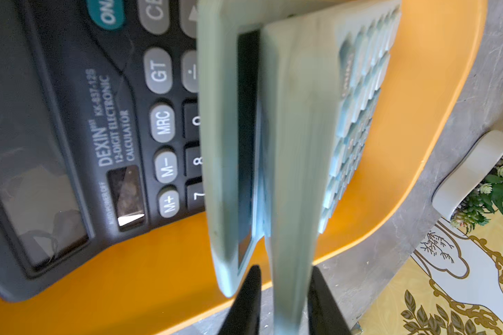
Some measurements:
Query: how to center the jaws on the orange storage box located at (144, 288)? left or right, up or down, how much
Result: left: 67 millimeters, down: 21 millimeters
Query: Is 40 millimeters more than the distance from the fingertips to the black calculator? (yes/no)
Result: no
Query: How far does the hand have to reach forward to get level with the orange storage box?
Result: 10 millimeters
